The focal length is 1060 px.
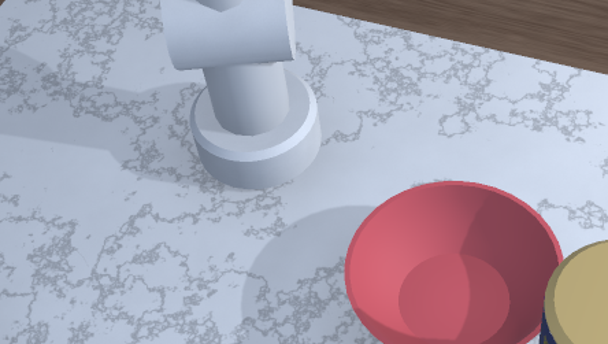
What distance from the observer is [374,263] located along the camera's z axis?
1.937 ft

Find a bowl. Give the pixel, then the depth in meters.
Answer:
[452, 273], 0.598 meters

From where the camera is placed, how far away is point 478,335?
57.1cm

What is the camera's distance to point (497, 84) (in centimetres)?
68.9

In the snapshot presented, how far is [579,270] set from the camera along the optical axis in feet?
1.529

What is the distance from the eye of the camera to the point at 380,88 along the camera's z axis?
2.292 feet
